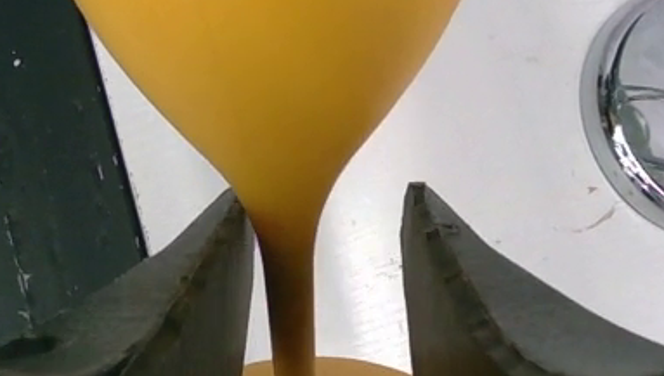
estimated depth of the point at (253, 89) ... 98 mm
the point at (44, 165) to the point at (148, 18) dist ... 325 mm
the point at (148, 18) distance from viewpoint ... 94 mm
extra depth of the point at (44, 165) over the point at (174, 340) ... 314 mm
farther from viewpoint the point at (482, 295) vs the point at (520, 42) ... the point at (520, 42)
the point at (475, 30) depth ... 414 mm
